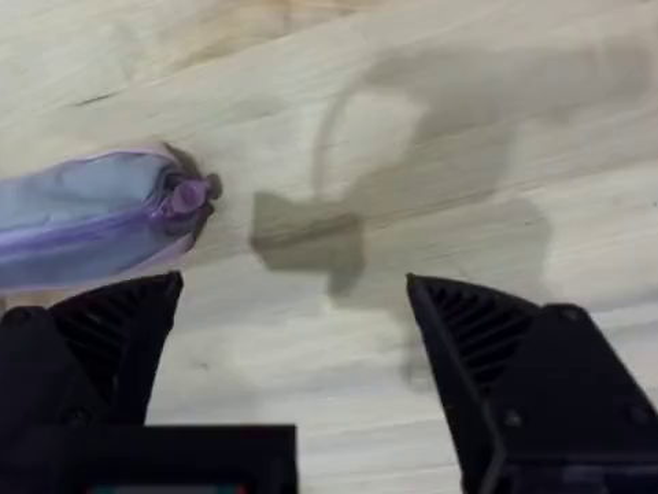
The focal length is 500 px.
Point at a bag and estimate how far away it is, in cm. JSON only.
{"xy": [69, 225], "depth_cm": 29.5}
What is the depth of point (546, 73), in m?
0.31
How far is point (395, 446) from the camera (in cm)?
37.3
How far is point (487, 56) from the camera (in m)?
0.32
